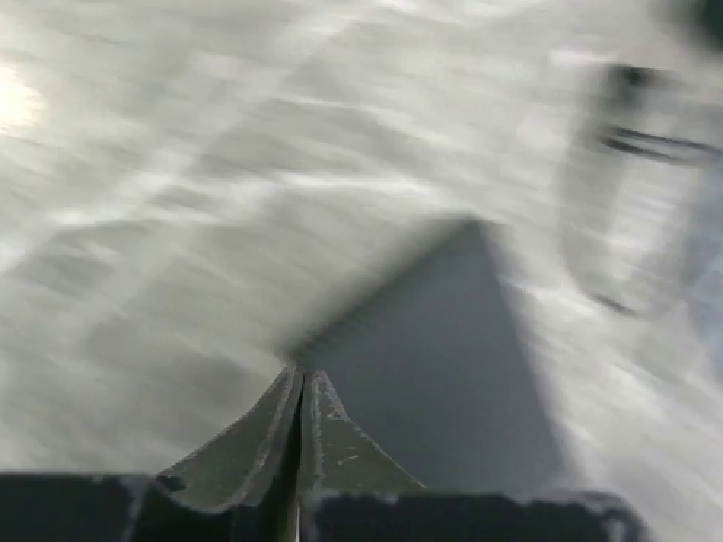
Does the end effector have to travel left to line up with the dark block located at <423, 359>?
a: No
b: Yes

a

How much further along its pointing direction must the tool tip go to reach the level of the dark block located at <423, 359>? Round it.

5 cm

